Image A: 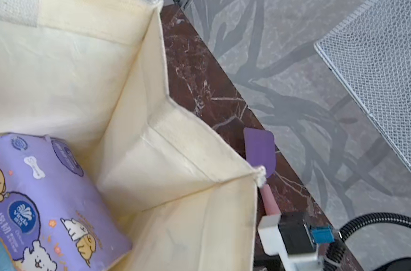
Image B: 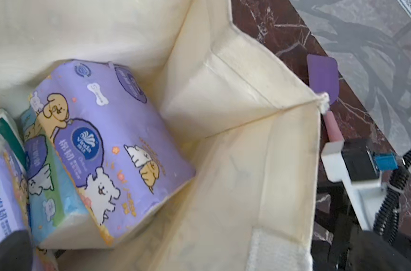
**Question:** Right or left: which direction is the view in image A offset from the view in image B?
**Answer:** Right

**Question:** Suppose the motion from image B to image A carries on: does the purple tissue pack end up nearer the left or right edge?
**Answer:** Left

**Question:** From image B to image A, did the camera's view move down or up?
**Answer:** Up

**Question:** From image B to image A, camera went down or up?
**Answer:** Up

